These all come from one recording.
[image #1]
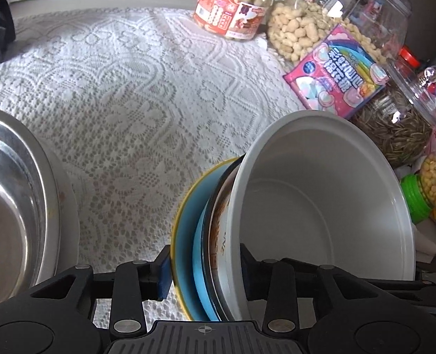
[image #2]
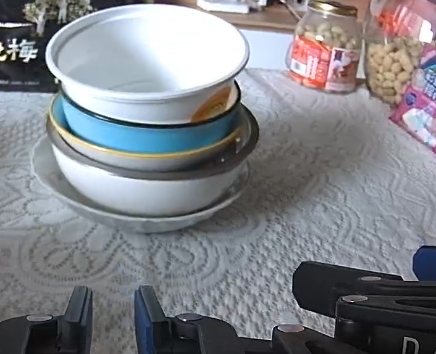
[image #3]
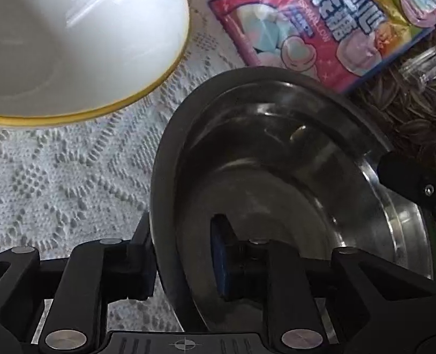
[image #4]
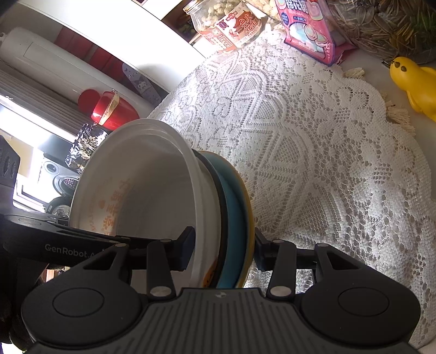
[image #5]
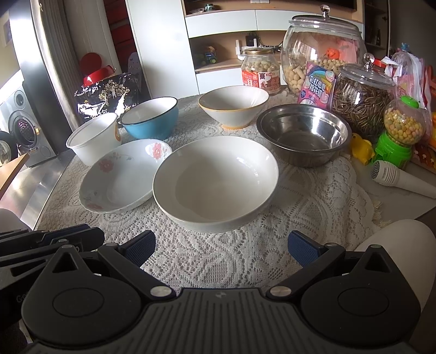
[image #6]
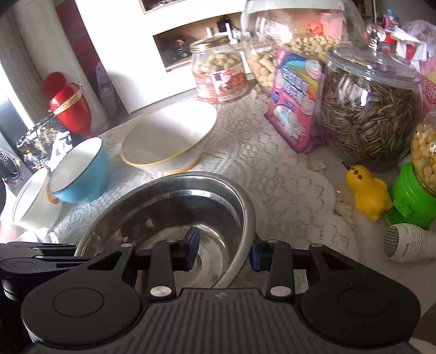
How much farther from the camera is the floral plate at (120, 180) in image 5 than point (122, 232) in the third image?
18.2 cm
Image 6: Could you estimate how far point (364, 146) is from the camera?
19.2 cm
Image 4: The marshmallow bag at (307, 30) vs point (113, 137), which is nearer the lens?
point (113, 137)
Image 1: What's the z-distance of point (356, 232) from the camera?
16.5 cm
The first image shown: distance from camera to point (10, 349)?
3.7 cm
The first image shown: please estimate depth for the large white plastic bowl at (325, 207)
18.0 cm
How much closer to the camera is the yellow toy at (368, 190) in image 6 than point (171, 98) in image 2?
10.5 cm
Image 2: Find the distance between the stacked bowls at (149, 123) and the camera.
29.9 cm
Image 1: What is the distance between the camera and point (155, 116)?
26.4 cm
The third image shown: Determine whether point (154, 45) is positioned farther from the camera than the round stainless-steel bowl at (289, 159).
no
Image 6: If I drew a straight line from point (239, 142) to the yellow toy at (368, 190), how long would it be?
20.8 cm
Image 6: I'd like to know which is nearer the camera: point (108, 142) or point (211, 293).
point (211, 293)
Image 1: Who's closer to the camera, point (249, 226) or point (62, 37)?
point (249, 226)
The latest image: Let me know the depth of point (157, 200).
19.0 cm
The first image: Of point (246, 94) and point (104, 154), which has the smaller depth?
point (104, 154)
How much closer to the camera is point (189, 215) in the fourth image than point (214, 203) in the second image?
20.6 cm
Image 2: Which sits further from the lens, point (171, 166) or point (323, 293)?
point (171, 166)
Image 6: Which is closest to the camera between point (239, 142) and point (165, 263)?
point (165, 263)
